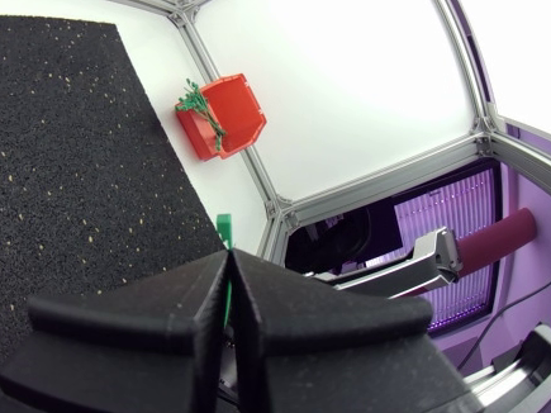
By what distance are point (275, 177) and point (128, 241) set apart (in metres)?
0.619

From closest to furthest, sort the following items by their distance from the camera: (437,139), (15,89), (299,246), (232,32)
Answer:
(15,89) < (232,32) < (437,139) < (299,246)

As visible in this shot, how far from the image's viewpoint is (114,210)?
0.307m

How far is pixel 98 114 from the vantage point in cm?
31.4

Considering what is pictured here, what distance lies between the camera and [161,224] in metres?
0.388

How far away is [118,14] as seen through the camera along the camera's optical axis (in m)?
0.421

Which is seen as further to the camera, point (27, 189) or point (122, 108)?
point (122, 108)

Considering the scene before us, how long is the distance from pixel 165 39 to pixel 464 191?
291.9cm

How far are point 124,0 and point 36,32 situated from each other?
1.029 feet

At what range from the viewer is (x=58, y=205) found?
9.09 inches

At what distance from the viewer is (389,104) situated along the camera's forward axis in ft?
2.489

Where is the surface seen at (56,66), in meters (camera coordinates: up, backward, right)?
(0.173, -0.250, -0.270)

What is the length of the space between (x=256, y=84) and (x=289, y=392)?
2.740 feet

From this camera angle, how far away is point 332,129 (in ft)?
2.666

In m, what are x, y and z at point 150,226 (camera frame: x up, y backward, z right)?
(-0.029, -0.363, -0.168)

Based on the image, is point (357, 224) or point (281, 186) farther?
point (357, 224)

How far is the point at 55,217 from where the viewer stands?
0.731 ft
